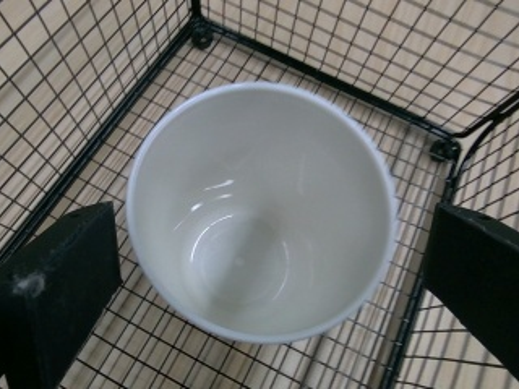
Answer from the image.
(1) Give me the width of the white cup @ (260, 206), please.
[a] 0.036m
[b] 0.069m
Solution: [b]
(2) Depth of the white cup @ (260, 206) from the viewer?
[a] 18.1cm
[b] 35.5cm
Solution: [a]
